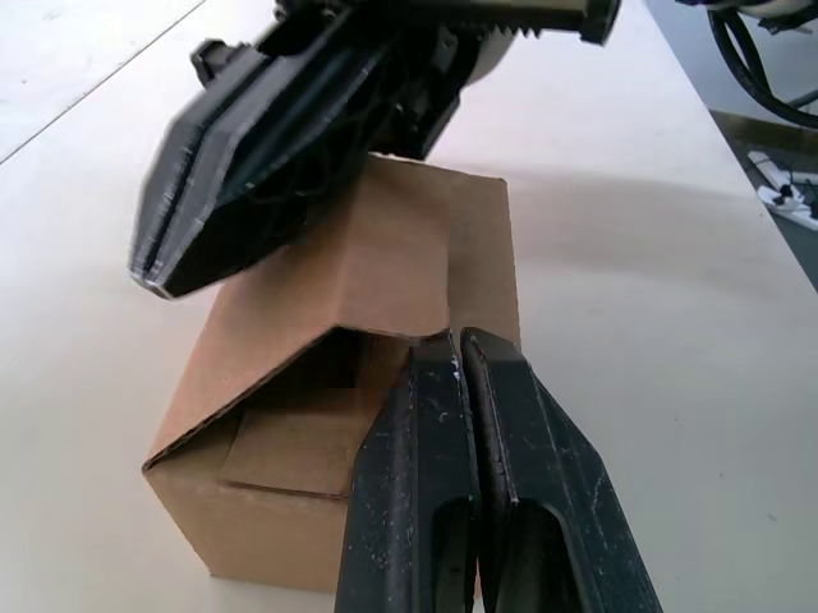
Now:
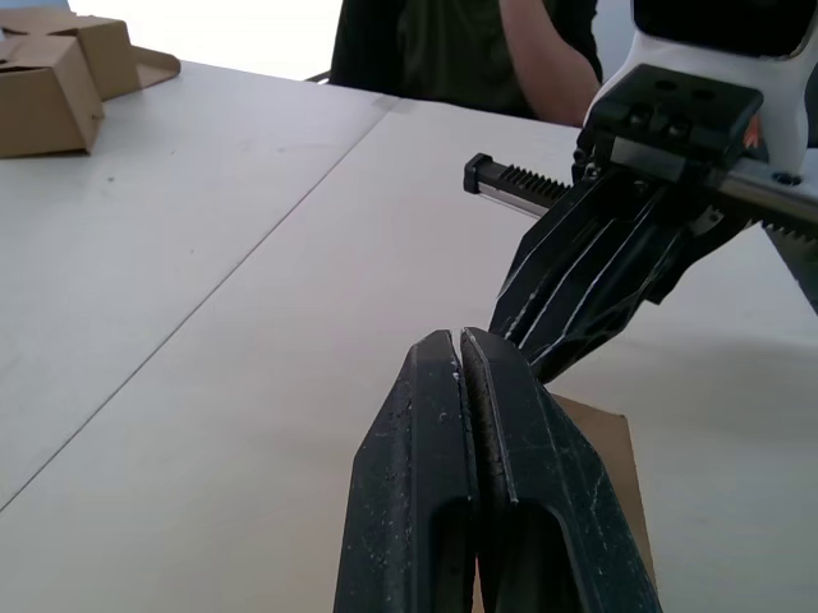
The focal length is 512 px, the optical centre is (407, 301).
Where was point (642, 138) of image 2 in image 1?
out of view
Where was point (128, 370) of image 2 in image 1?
out of view
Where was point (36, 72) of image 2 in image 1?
out of view
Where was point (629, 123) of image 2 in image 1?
out of view
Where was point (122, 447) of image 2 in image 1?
out of view
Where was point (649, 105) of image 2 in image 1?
out of view
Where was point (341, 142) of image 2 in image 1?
out of view
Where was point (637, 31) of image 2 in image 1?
out of view
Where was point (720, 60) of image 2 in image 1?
out of view
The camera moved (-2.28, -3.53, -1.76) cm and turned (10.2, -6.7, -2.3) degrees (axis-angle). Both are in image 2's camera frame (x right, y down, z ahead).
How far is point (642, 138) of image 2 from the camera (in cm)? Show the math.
Same point in image 1: out of view, so can't triangulate
Estimated depth ≈ 12.9 cm
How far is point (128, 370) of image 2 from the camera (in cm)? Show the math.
Same point in image 1: out of view, so can't triangulate
Estimated depth ≈ 25.0 cm
